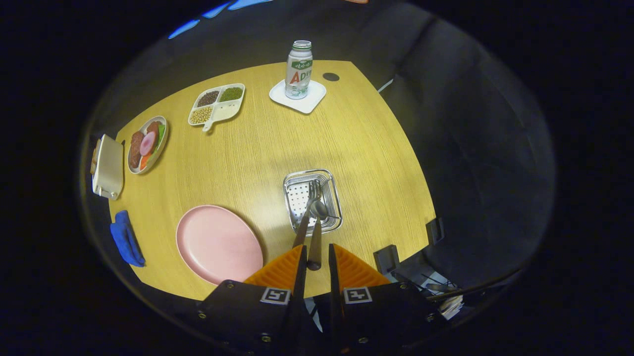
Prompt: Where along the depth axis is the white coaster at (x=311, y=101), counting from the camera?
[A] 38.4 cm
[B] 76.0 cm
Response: A

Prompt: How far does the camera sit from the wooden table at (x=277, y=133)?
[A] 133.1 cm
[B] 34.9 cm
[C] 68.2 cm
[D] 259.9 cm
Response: B

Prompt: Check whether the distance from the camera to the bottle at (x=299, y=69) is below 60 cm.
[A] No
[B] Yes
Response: B

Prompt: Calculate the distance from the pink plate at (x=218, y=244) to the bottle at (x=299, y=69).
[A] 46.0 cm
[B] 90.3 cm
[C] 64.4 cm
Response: A

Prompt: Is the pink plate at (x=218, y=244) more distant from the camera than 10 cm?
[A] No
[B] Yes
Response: B

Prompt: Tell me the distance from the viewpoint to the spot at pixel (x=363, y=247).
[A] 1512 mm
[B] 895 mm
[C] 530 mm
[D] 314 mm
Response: D

